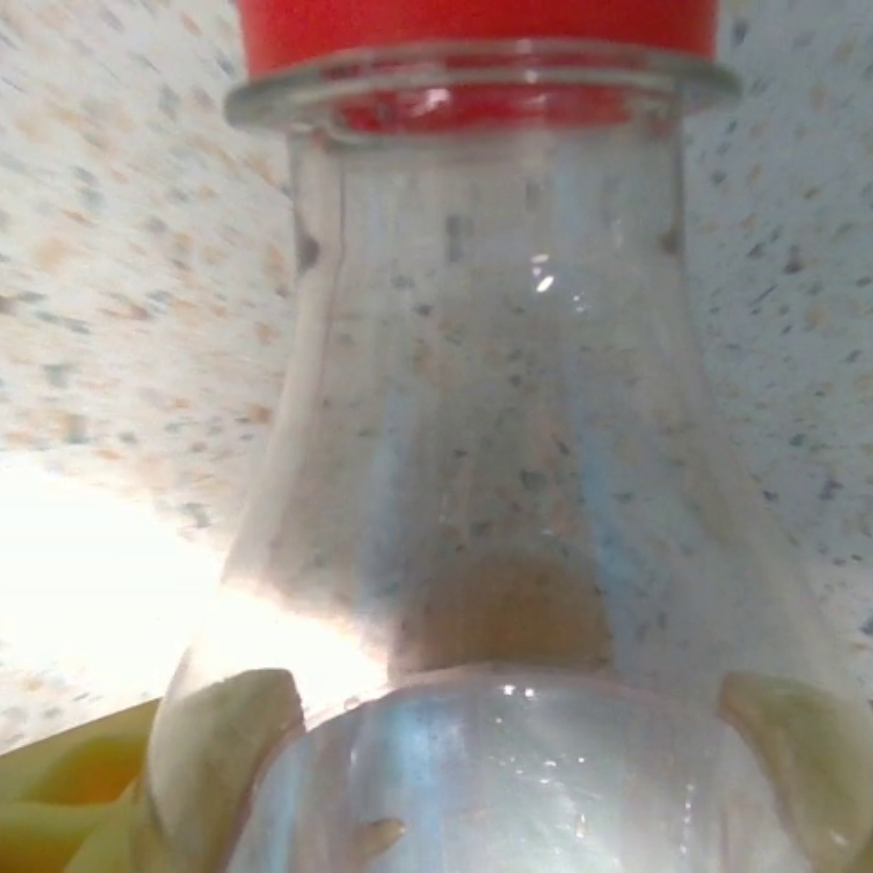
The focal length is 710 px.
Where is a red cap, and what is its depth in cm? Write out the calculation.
Pixel: (284, 31)
Opposite edges: (244, 39), (713, 39)
Apparent size = 713 − 244 = 469 px
True size ≈ 6.3 cm
Depth = focal length × true size / apparent size = 710 × 6.3 / 469 = 9.5 cm
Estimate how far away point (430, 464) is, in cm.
10.8
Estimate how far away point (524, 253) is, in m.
0.101
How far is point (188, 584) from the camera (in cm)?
11.4
